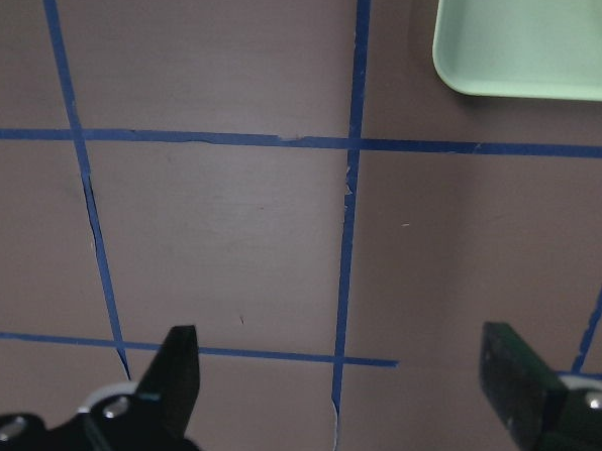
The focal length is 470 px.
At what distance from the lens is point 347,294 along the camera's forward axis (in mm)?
456

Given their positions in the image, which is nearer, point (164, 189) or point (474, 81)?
point (474, 81)

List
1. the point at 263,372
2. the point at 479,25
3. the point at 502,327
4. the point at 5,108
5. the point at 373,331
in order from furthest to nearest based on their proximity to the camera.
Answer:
the point at 263,372, the point at 373,331, the point at 5,108, the point at 479,25, the point at 502,327

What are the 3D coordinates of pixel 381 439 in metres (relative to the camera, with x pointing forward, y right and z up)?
(0.543, 0.092, -0.245)

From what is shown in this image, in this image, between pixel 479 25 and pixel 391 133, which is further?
pixel 391 133

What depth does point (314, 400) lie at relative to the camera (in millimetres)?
524

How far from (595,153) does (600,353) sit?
212 mm

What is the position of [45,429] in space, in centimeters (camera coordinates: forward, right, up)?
(9.9, -5.3, -4.3)

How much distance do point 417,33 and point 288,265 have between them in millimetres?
228

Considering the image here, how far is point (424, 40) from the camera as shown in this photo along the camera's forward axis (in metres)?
0.349

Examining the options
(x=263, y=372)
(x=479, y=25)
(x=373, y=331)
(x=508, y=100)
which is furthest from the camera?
(x=263, y=372)

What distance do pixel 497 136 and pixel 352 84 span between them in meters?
0.124

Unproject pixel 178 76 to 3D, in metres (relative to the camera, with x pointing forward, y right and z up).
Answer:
(0.377, -0.098, 0.120)

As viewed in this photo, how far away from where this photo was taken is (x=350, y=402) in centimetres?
52.0

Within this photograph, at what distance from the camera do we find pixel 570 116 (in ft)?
1.196

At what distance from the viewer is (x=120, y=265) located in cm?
46.4

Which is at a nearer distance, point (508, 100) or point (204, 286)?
point (508, 100)

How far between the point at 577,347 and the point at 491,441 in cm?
15.1

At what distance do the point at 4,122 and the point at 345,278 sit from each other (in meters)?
0.333

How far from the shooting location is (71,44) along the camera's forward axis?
37.3 cm

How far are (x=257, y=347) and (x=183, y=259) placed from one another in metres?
0.123

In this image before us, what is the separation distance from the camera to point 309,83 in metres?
0.370

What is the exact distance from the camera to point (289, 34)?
35.5 cm
